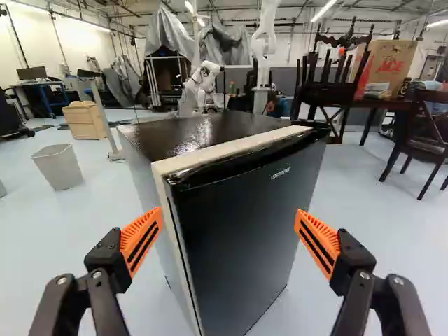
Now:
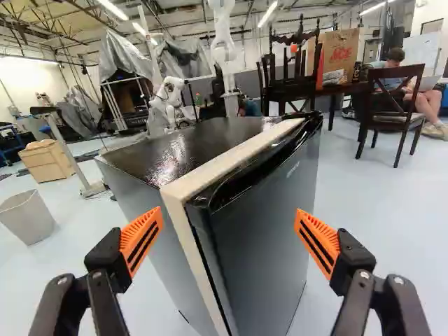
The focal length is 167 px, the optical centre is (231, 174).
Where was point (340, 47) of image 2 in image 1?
[391, 58]
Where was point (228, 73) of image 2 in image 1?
[264, 67]
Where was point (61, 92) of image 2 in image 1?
[109, 58]
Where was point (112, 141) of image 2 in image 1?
[144, 113]
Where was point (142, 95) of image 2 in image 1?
[179, 75]
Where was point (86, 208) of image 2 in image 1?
[110, 170]
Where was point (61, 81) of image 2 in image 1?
[111, 48]
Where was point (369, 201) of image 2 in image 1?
[378, 226]
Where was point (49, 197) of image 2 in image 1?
[81, 153]
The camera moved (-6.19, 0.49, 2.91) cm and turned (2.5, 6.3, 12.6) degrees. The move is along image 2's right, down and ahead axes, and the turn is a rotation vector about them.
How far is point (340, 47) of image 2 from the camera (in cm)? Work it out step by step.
Match in image 1: (391, 58)
Lens distortion: too large to triangulate
Estimated depth ≈ 206.6 cm
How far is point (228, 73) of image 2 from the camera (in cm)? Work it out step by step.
Match in image 1: (264, 67)
Lens distortion: small
Corrected for the turn = (264, 67) rotated by (-2.5, -6.3, -12.6) degrees = (222, 75)
Parallax in x = 222 − 228 = -6 px, too small to triangulate
Estimated depth ≈ 163.1 cm
